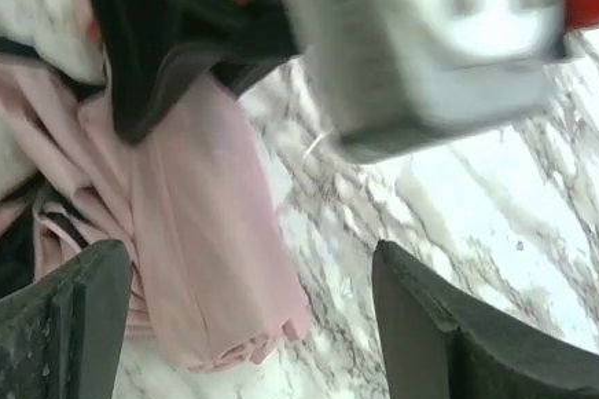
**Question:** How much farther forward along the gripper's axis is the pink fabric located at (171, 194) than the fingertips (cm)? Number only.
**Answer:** 5.8

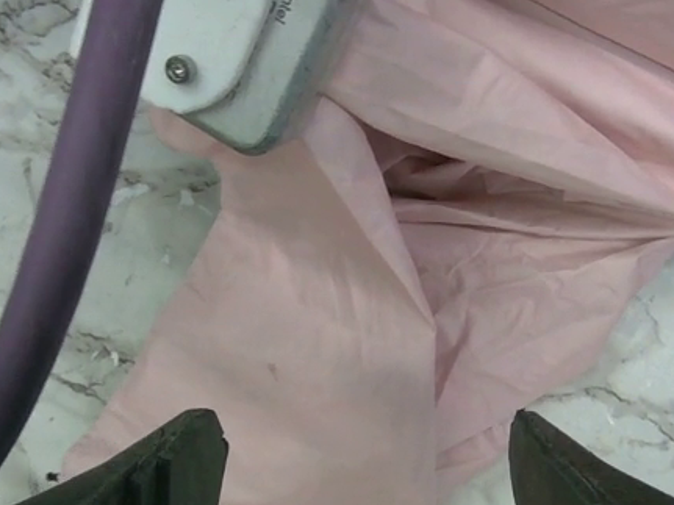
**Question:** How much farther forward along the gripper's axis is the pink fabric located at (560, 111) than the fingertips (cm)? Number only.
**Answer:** 8.0

